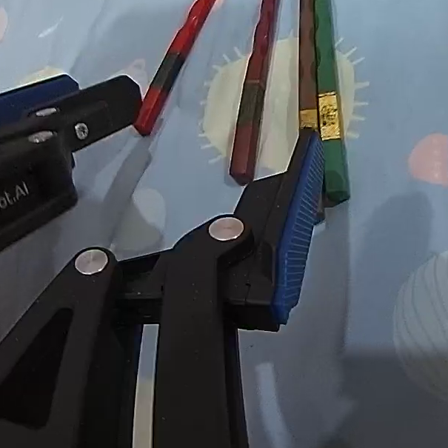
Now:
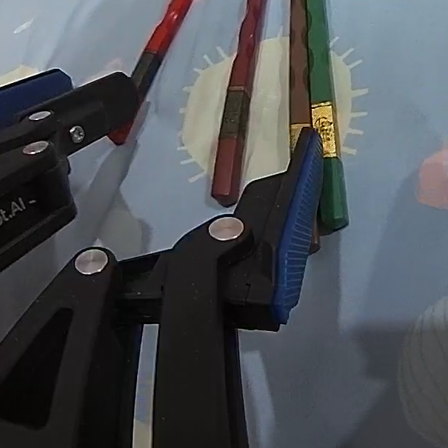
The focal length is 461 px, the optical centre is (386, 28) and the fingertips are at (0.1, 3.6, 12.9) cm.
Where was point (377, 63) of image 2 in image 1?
[377, 60]
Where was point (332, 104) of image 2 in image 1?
[336, 94]
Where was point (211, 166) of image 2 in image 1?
[229, 149]
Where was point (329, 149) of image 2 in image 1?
[334, 132]
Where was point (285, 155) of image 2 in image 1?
[290, 149]
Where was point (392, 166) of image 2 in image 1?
[389, 148]
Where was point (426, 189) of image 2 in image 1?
[420, 166]
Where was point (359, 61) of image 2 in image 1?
[361, 58]
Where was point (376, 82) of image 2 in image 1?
[376, 76]
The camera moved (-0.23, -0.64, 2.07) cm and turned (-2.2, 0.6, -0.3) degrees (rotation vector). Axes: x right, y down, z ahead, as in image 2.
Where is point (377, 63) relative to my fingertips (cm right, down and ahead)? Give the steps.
In image 1: (377, 60)
Lens distortion: small
Without the rotation = (377, 60) rotated by (2.2, -0.6, 0.3) degrees = (372, 42)
Disparity in y = 42 - 63 = -21 px
Pixels from centre = 42 - 28 = 14 px
Depth = (focal length * move down - pixels from centre * move ahead) / disparity = (461 * (-0.64) - 14 * 2.07) / (-21) = (-295.04 - 28.98) / (-21) = -324.02 / (-21) = 15.4 cm
Right of the camera = (x - centre x) * depth / focal length = (377 - 386) * 15.4 / 461 = -0.3 cm
Down from the camera = (y - centre y) * depth / focal length = (63 - 28) * 15.4 / 461 = 1.2 cm
Offset = (right, down, depth) - fingertips = (-0.3, 1.2, 15.4) - (0.1, 3.6, 12.9) = (-0.4, -2.4, 2.5) cm
Between the fingers? no
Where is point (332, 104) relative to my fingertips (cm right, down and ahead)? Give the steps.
In image 1: (336, 94)
Lens distortion: small
Without the rotation = (336, 94) rotated by (2.2, -0.6, 0.3) degrees = (331, 76)
Disparity in y = 76 - 104 = -28 px
Pixels from centre = 76 - 28 = 48 px
Depth = (focal length * move down - pixels from centre * move ahead) / disparity = (461 * (-0.64) - 48 * 2.07) / (-28) = (-295.04 - 99.36) / (-28) = -394.4 / (-28) = 14.1 cm
Right of the camera = (x - centre x) * depth / focal length = (332 - 386) * 14.1 / 461 = -1.7 cm
Down from the camera = (y - centre y) * depth / focal length = (104 - 28) * 14.1 / 461 = 2.3 cm
Offset = (right, down, depth) - fingertips = (-1.7, 2.3, 14.1) - (0.1, 3.6, 12.9) = (-1.8, -1.3, 1.2) cm
Between the fingers? maybe
